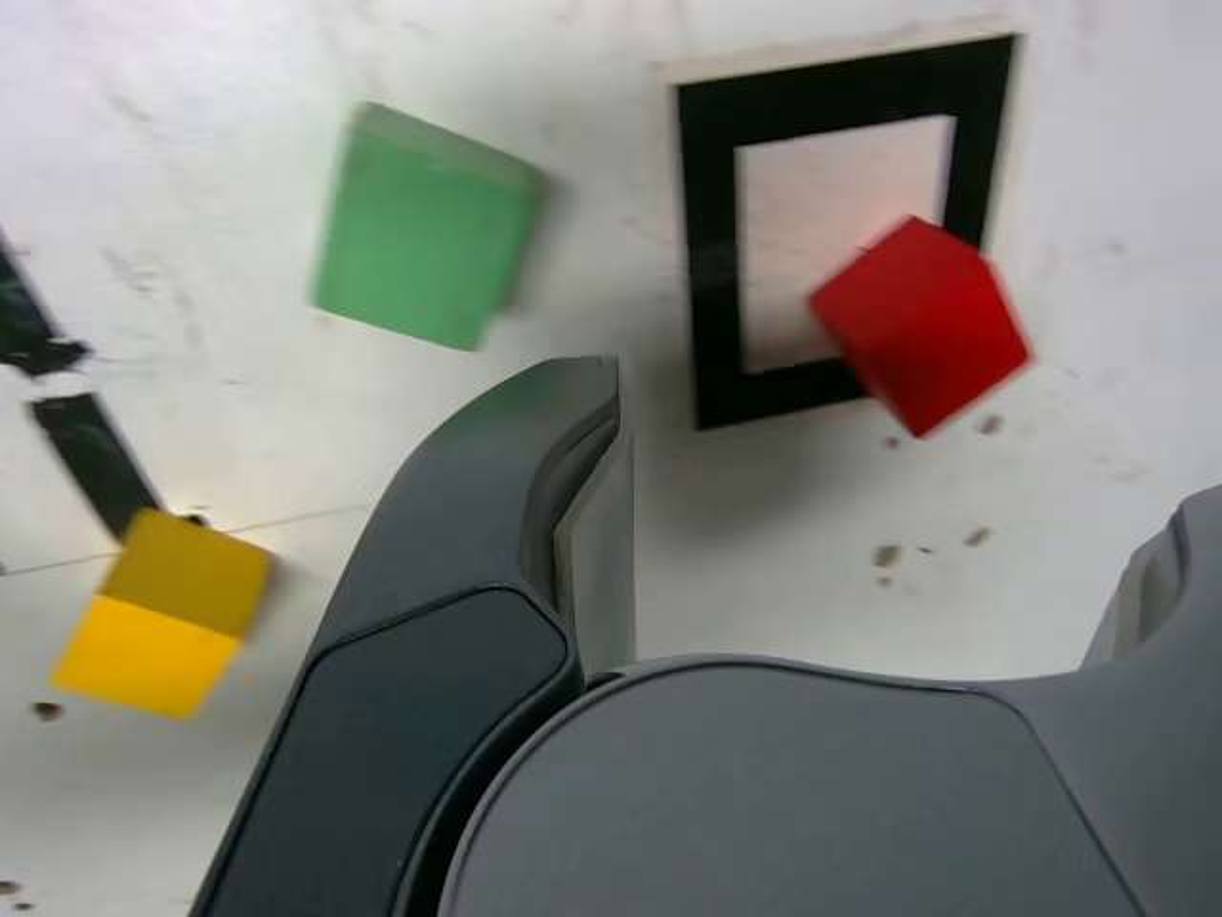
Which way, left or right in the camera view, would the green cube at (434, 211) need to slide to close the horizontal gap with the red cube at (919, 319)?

Right

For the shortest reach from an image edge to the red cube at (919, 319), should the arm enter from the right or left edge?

Right

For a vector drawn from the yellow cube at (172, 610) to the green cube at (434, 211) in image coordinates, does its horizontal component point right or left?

Right

